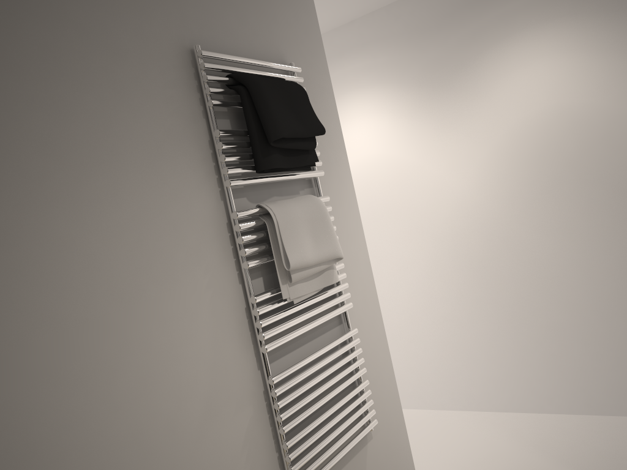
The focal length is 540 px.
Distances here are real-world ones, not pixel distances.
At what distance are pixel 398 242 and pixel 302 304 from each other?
191cm

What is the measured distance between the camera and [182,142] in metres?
1.41

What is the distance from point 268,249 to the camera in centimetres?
156

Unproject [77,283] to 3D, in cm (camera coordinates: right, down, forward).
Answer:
(-48, 14, 111)

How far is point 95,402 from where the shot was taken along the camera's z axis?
110cm

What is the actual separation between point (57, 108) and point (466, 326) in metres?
2.73

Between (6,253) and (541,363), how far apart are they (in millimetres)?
2865

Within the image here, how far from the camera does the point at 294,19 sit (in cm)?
195

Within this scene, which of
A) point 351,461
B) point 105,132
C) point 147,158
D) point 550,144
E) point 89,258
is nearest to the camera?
point 89,258

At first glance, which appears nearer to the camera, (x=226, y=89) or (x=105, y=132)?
(x=105, y=132)

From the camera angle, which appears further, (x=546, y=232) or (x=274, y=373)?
(x=546, y=232)

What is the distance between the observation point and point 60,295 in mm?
1078

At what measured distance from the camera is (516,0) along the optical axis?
2.89m

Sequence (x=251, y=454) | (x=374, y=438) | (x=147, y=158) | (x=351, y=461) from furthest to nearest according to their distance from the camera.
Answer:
(x=374, y=438) → (x=351, y=461) → (x=251, y=454) → (x=147, y=158)

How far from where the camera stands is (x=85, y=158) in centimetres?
118

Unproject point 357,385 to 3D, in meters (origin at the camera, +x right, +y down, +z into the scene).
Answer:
(0.15, 0.57, 1.82)

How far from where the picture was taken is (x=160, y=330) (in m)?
1.26

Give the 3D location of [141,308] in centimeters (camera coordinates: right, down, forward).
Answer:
(-39, 21, 123)

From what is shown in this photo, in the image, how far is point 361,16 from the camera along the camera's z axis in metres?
3.40

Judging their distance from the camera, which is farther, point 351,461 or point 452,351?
point 452,351

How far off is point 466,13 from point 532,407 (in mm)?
2272

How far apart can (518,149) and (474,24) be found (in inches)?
29.1

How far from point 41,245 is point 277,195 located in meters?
0.77
